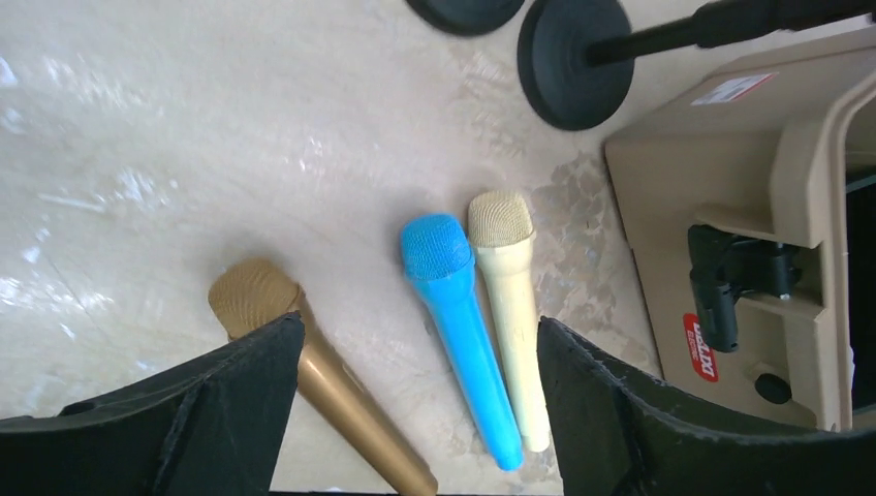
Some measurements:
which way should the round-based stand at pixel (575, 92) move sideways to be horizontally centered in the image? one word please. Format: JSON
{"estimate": "left"}

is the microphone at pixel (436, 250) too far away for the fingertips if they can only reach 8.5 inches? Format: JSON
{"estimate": false}

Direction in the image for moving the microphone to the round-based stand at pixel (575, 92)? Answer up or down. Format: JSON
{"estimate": "up"}

